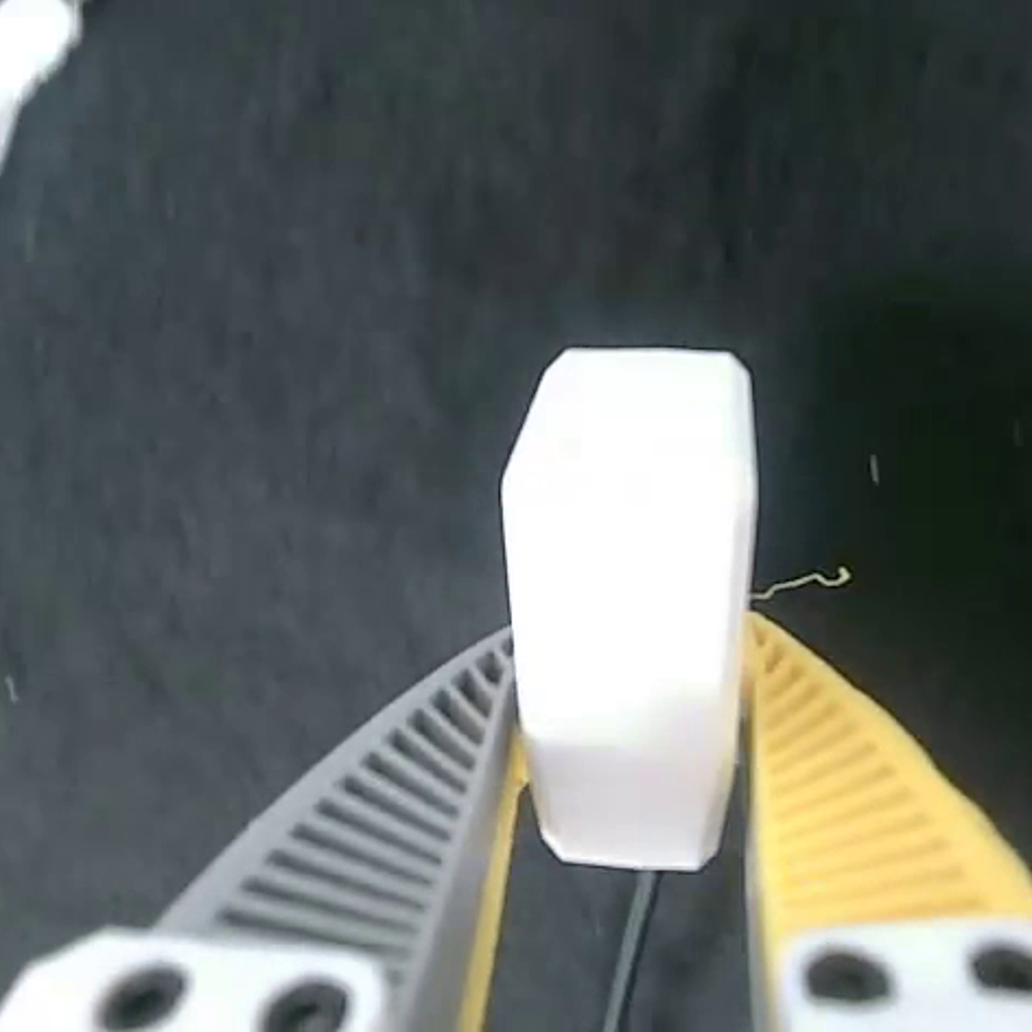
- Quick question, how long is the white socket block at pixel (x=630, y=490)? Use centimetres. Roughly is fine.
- 6 cm
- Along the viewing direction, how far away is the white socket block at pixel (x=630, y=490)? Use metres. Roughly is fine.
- 0.10 m
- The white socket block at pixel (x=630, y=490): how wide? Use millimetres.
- 25 mm
